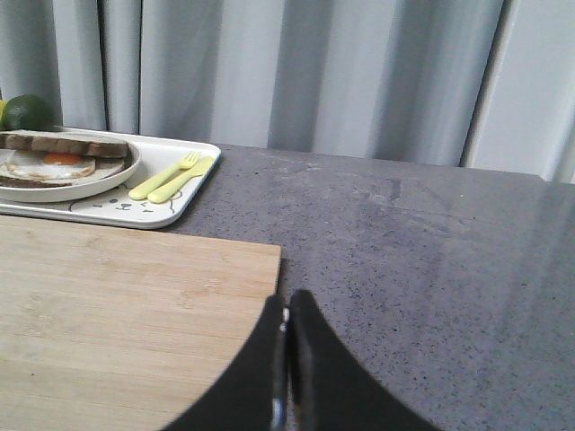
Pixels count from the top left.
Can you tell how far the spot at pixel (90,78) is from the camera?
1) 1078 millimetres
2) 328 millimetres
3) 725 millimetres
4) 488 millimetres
3
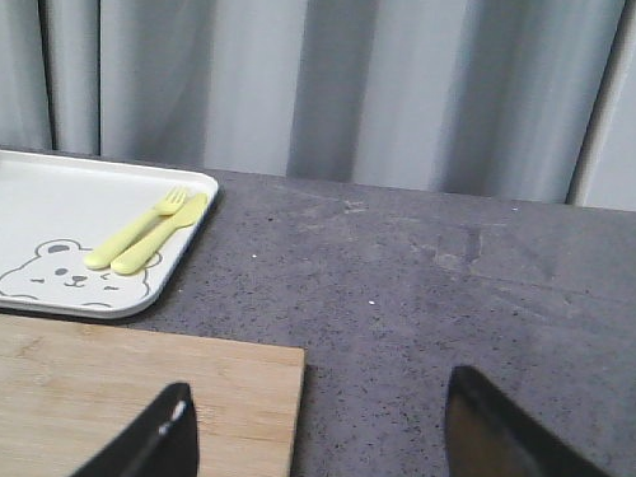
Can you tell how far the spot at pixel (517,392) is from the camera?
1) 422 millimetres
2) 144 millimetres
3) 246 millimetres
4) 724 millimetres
1
